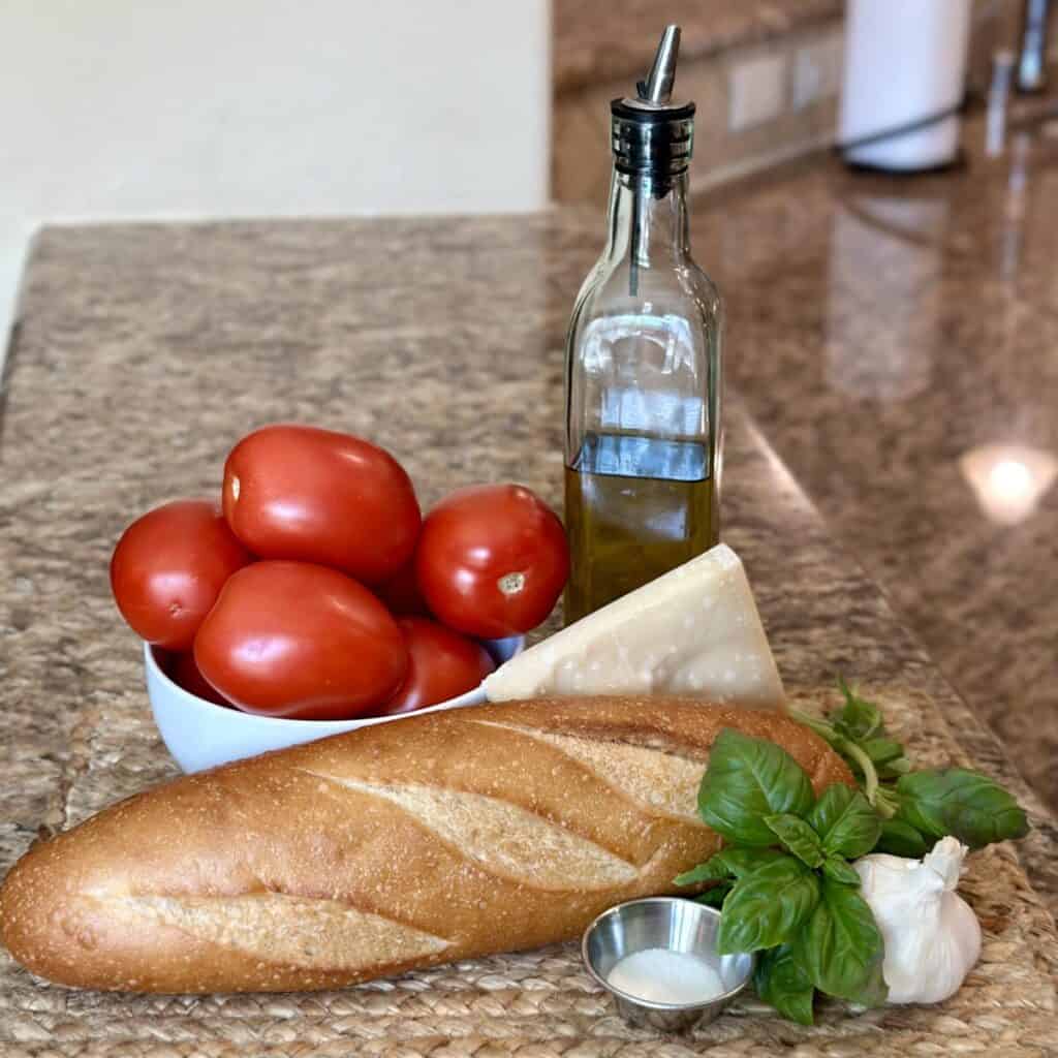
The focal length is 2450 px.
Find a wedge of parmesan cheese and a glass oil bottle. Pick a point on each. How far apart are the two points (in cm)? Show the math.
Wedge of parmesan cheese: at (658, 644), depth: about 100.7 cm
Glass oil bottle: at (642, 365), depth: about 110.1 cm
Difference in the image plane: about 12.1 cm
Depth difference = 110.1 - 100.7 = 9.4 cm
Straight-line distance = sqrt(difference in the image plane^2 + depth difference^2) = sqrt(12.1^2 + 9.4^2) = 15.3 cm
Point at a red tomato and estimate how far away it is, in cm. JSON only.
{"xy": [301, 643], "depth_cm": 97.2}
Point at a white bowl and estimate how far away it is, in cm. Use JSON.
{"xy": [251, 732], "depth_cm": 98.9}
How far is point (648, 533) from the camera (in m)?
1.102
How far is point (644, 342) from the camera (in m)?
1.099
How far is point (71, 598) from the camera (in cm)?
126.0
